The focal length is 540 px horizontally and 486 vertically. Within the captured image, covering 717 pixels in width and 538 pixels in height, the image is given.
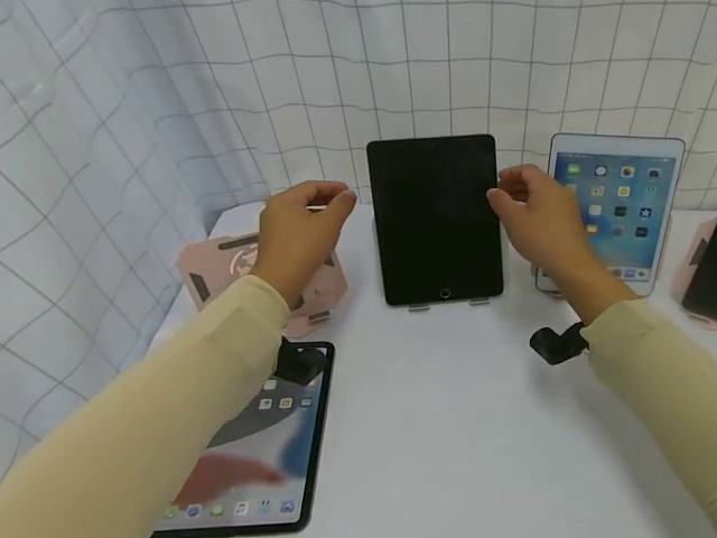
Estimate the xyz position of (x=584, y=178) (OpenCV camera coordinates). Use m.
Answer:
(0.230, -0.104, 0.516)

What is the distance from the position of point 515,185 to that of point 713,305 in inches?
18.35

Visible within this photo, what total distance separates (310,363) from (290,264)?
95 millimetres

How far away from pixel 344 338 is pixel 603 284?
0.950 ft

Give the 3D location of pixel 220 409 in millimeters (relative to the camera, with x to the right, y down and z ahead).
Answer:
(-87, 101, 387)

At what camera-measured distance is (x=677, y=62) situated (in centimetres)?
51.6

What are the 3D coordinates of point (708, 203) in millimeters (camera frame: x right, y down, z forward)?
(472, -97, 646)

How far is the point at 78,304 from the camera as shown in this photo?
0.519 metres

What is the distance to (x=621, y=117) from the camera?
1.895 feet

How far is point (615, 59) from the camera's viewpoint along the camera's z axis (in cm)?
52.6

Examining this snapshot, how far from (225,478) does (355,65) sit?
0.461 meters

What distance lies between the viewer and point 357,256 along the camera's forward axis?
708mm

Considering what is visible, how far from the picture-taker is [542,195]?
1.489ft

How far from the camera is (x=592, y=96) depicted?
560mm

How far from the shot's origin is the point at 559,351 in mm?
457

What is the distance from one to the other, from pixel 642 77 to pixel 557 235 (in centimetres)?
26.8

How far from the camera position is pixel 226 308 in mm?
417
